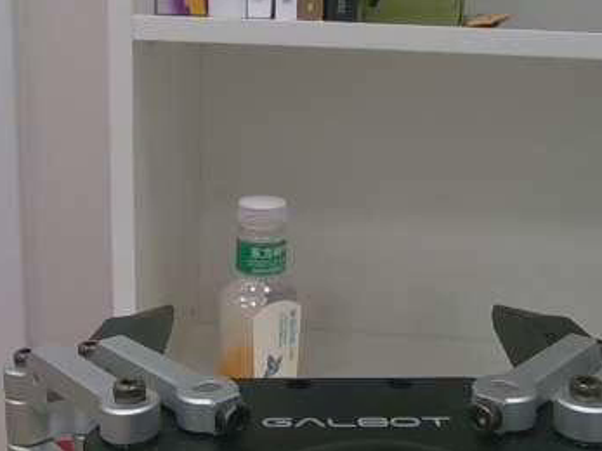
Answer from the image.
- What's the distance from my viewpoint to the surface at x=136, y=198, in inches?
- 20.6 inches
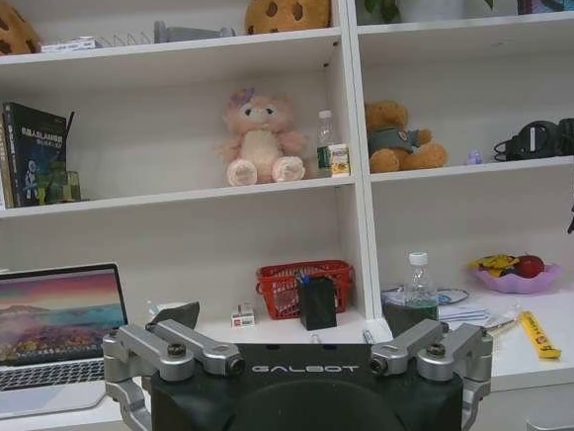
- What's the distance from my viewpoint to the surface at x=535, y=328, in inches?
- 30.1 inches
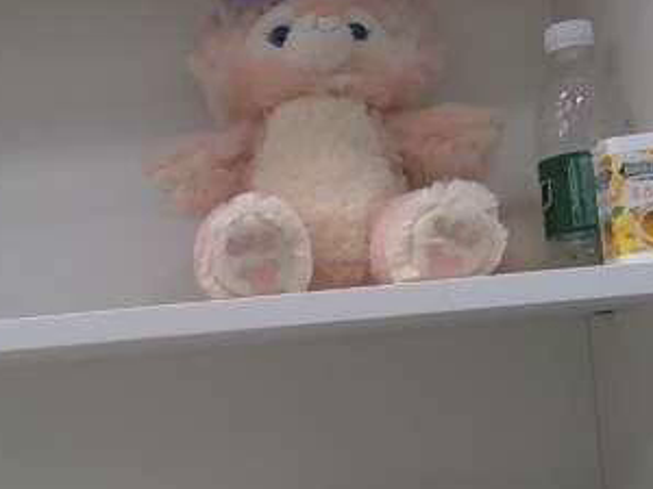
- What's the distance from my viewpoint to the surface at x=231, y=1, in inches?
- 26.5 inches
